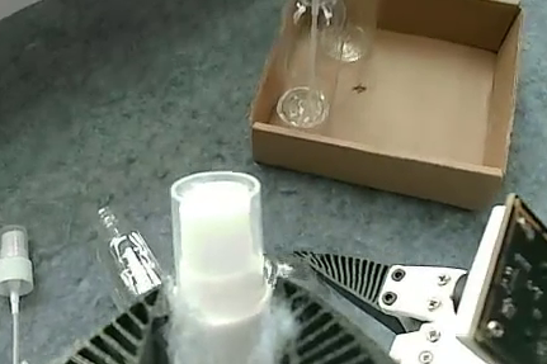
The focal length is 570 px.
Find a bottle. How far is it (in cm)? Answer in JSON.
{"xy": [315, 15], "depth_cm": 33.6}
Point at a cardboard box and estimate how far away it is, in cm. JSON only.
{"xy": [424, 133], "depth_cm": 39.7}
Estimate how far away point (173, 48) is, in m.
0.454
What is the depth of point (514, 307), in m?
0.138
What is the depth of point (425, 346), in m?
0.192
